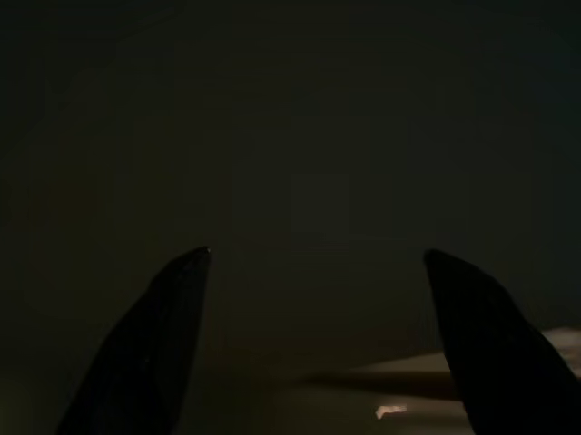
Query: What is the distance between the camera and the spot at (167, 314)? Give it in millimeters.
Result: 77mm
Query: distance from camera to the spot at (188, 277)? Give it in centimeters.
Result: 9.1cm
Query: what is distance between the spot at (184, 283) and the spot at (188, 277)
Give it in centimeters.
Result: 0.4cm
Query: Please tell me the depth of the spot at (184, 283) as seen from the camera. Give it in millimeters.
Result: 87mm
